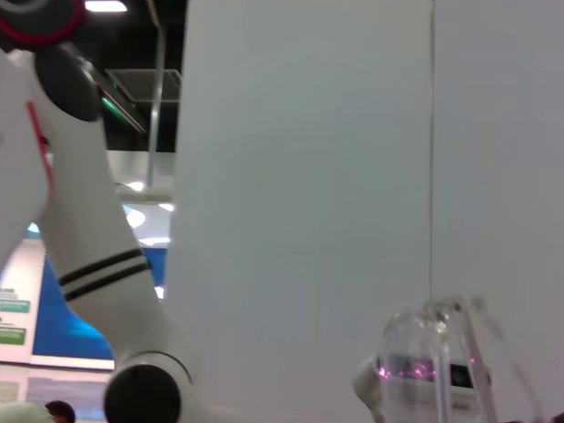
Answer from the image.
In camera coordinates, pixel (430, 280) has a depth of 73.3 cm.
From the viewpoint of this photo, pixel (109, 329) is 44.4 cm away.
Between pixel (86, 348) and pixel (272, 280), the nearer to the camera turns out to be pixel (272, 280).
The estimated depth of pixel (387, 70) from the camera is 79.4 cm.
